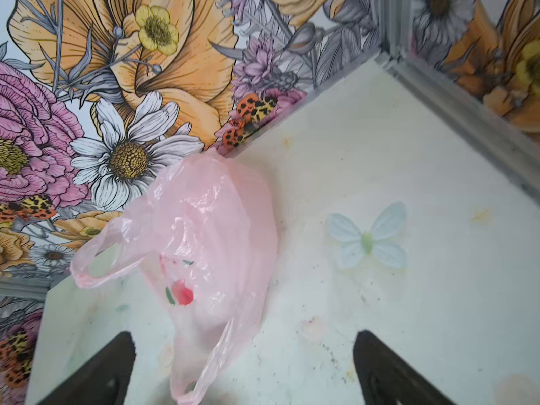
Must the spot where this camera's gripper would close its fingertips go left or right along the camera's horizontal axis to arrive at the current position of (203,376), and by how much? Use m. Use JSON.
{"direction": "left", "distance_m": 0.068}

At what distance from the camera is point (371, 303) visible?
0.31 metres

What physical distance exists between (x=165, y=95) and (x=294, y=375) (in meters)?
0.48

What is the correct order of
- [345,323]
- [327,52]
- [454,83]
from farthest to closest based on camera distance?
[327,52] > [454,83] > [345,323]

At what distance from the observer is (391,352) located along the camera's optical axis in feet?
0.27

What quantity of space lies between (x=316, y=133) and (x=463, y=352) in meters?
0.35

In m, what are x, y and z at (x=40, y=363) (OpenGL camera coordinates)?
(-0.651, -0.425, -0.548)

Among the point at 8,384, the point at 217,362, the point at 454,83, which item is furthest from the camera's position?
the point at 8,384

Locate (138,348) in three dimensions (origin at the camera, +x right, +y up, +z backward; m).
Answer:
(-0.275, -0.285, -0.430)

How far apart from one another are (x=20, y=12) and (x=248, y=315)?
0.48 meters

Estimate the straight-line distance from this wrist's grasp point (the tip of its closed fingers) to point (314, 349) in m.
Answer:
0.27

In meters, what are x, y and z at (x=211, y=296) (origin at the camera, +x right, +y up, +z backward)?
(-0.108, -0.159, -0.394)

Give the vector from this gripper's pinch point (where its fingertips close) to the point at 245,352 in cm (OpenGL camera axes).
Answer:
(-2.8, -16.6, -25.4)

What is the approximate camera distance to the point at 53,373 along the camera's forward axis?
1.670 ft

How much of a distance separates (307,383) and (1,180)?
67.1 centimetres

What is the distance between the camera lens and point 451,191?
0.33 metres

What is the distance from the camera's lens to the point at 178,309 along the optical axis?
0.42 metres

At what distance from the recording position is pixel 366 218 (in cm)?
35.3

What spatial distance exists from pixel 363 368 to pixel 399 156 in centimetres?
34.5

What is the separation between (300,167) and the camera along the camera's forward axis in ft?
1.43

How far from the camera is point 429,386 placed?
2.68 inches

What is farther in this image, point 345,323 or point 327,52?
point 327,52

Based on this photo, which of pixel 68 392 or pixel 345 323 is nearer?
pixel 68 392

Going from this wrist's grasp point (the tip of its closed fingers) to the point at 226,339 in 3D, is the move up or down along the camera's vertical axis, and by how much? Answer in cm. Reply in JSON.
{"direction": "down", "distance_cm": 10.2}

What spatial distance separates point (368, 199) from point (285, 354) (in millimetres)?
245

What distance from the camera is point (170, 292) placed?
44.3 cm

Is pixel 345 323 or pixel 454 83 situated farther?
pixel 454 83
